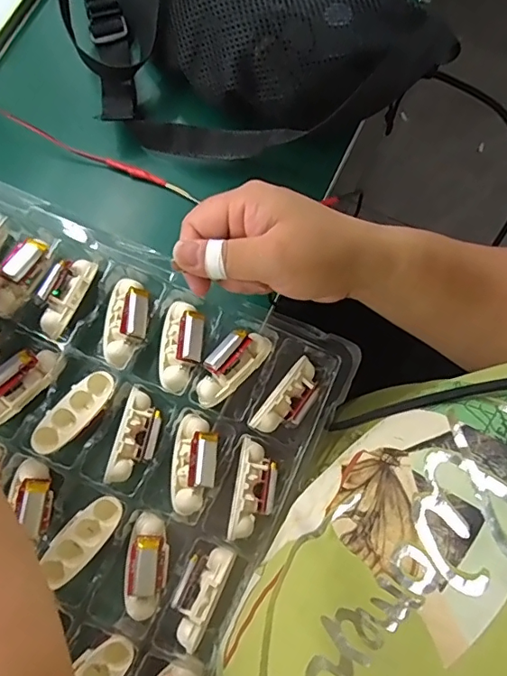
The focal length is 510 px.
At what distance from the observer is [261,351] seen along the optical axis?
366 mm

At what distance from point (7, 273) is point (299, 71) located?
0.25 metres

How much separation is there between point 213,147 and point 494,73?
4.242 feet

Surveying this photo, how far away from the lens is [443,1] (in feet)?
4.33

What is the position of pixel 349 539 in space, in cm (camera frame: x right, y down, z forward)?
(4.7, 9.9, 25.2)

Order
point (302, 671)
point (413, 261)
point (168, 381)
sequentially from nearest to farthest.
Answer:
point (302, 671)
point (413, 261)
point (168, 381)

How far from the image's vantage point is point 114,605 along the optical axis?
1.125 ft

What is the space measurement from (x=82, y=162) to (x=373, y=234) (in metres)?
0.26

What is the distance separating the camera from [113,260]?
36.5 centimetres

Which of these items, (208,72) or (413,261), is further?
(208,72)

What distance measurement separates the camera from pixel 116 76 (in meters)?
0.41

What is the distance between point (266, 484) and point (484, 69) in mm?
1437

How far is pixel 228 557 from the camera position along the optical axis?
1.084 ft

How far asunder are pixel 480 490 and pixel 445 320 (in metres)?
0.14

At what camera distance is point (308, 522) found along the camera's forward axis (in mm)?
266

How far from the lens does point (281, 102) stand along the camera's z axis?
0.38 meters

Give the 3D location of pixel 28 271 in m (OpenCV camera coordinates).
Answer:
(-0.158, -0.047, 0.363)

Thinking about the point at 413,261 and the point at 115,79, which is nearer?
the point at 413,261

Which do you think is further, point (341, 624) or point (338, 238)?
point (338, 238)

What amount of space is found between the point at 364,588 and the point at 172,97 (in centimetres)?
38.5

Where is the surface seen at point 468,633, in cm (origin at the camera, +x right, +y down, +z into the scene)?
(8.4, 11.5, 19.7)

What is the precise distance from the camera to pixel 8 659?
8.93 inches

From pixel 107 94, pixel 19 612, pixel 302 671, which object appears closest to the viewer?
pixel 302 671
